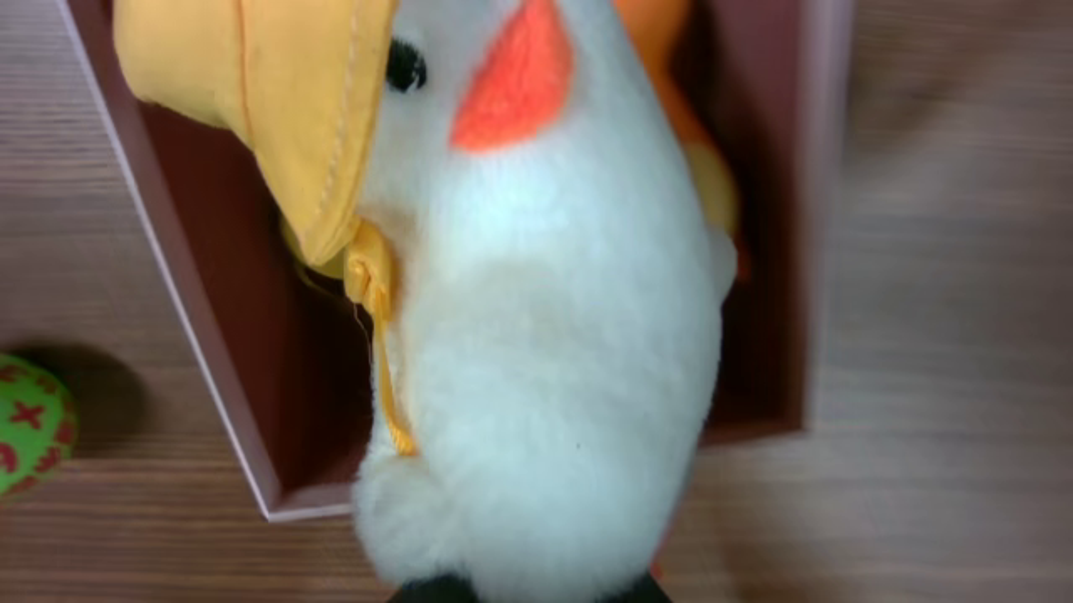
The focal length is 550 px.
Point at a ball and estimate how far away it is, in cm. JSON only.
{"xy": [39, 421], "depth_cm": 21.9}
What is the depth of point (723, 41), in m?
0.194
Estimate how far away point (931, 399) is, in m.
0.290
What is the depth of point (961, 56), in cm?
23.1
